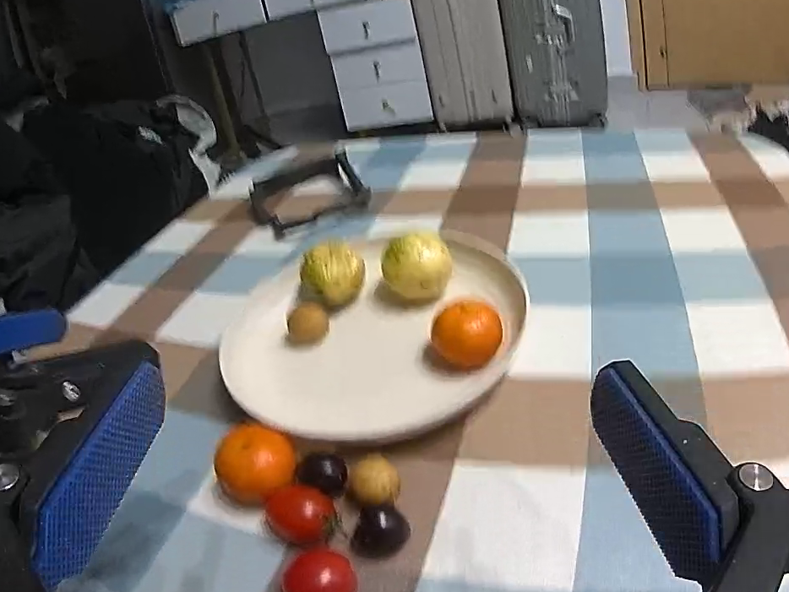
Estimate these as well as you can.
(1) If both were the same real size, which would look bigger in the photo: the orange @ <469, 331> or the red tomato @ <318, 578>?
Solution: the red tomato
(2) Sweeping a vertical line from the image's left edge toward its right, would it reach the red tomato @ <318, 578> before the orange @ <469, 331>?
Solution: yes
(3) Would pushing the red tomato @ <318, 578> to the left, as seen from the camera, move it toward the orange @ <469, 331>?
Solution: no
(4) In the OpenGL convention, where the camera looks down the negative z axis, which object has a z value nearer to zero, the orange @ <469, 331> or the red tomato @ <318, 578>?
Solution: the red tomato
